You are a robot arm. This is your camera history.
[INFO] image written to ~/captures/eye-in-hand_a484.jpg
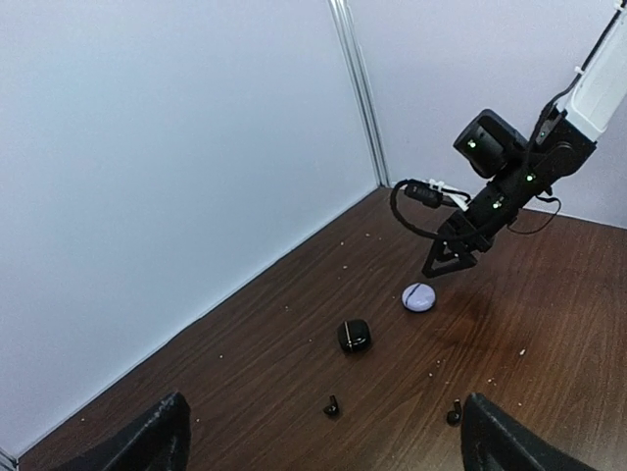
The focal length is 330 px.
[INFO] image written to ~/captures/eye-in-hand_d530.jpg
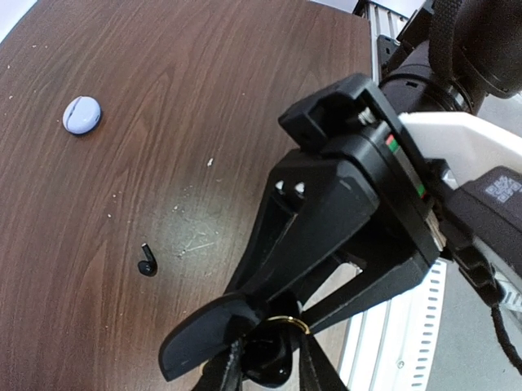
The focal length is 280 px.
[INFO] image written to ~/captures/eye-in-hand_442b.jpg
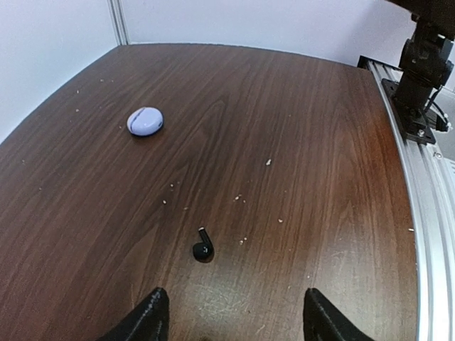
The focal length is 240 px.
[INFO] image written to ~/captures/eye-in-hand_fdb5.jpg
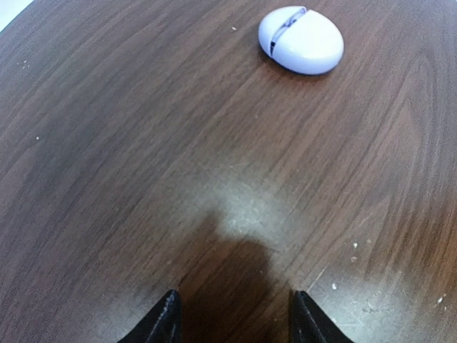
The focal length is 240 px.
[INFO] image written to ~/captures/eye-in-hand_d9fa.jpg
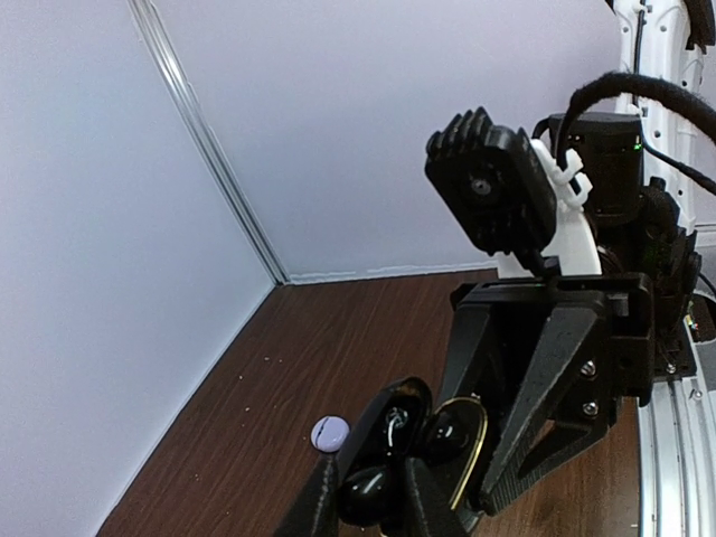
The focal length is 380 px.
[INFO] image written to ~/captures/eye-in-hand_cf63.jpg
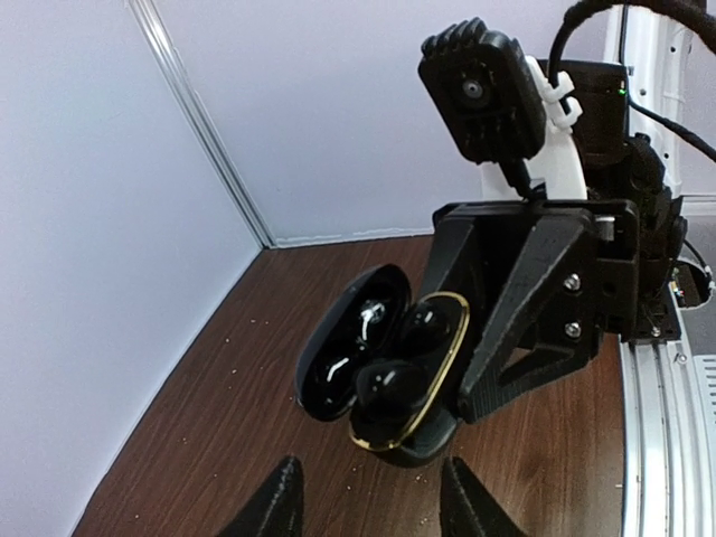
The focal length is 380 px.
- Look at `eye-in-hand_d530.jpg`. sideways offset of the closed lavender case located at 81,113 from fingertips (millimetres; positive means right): -225
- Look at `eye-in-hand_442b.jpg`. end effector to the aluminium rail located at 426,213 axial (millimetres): 123
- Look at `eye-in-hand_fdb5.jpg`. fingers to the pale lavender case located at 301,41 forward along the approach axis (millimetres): 71
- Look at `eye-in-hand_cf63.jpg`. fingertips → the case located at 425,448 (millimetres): 17
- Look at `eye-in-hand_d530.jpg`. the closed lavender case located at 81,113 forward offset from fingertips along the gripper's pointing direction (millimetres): 220
